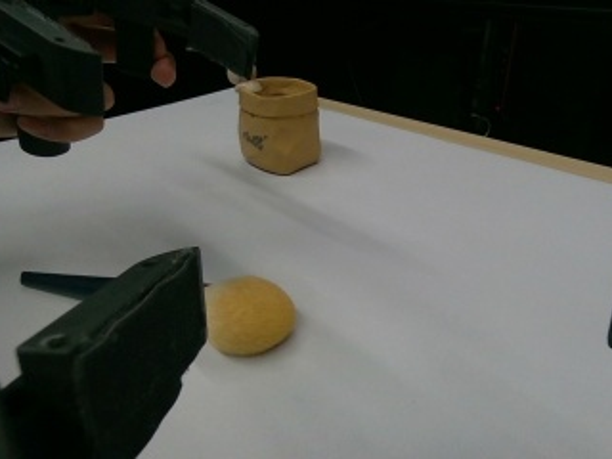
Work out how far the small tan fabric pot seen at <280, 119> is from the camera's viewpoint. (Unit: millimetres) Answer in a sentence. Relative to the camera, the small tan fabric pot seen at <280, 119> sits at a depth of 384 mm.
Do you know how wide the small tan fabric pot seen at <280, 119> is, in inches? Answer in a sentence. To fit around the small tan fabric pot seen at <280, 119>, the fingers should spread 3.0 in.
